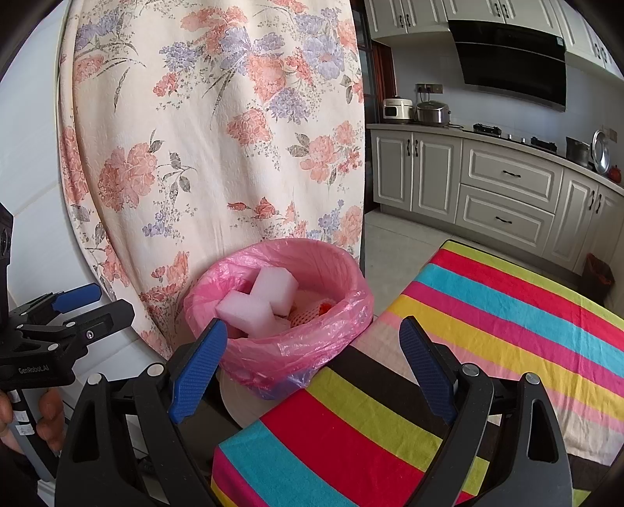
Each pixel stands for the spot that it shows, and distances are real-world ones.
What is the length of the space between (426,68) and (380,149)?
99.5cm

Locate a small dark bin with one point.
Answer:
(601, 273)

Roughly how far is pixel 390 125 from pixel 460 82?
83.2cm

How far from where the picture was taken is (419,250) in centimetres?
154.1

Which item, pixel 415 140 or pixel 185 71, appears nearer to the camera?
pixel 185 71

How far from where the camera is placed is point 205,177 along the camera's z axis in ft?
1.218

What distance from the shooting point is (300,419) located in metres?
0.230

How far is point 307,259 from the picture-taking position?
0.427 m

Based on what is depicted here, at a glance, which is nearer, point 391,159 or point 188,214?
point 188,214

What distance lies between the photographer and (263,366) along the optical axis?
0.782 feet

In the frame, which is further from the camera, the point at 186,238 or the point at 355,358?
the point at 186,238

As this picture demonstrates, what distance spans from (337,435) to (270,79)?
572 mm

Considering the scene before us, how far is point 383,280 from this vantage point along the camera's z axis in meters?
1.344

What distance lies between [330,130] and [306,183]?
0.143 metres

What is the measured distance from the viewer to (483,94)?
122.9 cm

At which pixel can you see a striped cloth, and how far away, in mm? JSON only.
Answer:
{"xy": [468, 351], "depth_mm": 259}

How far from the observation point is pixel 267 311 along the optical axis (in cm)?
36.6

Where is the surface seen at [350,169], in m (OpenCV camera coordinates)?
(0.098, -0.231, 0.593)

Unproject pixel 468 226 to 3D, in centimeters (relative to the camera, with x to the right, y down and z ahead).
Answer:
(112.9, -23.0, 147.3)
